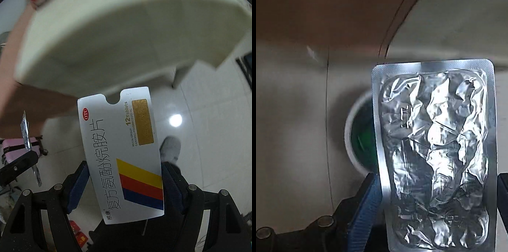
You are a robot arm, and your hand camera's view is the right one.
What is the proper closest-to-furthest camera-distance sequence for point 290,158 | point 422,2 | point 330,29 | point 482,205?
point 482,205, point 422,2, point 330,29, point 290,158

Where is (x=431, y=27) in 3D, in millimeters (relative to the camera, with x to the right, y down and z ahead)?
(57, -124, 265)

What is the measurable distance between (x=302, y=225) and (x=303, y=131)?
0.373 metres

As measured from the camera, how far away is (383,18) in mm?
241

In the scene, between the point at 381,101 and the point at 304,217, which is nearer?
the point at 381,101

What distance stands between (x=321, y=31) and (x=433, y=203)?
0.252 metres

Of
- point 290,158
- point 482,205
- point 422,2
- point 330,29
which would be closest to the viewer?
point 482,205

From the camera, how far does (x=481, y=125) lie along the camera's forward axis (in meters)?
0.119

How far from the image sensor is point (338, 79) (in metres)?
0.801

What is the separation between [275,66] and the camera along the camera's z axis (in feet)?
2.536

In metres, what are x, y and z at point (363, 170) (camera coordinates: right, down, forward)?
(-0.047, 0.107, 0.555)

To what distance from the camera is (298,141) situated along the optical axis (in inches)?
31.52

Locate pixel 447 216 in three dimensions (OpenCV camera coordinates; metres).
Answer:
(0.036, 0.054, 0.124)

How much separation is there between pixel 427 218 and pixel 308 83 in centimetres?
75.7

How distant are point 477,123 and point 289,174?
82.1cm

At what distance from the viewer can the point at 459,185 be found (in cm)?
12.3

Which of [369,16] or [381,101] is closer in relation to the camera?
[381,101]

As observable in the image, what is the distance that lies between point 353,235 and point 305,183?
804 millimetres

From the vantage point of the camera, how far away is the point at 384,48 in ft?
1.164

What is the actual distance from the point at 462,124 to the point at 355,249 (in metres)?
0.086

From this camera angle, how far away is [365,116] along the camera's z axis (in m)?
0.650

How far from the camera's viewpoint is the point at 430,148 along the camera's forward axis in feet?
0.412

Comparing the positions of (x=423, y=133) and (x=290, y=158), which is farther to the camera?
(x=290, y=158)
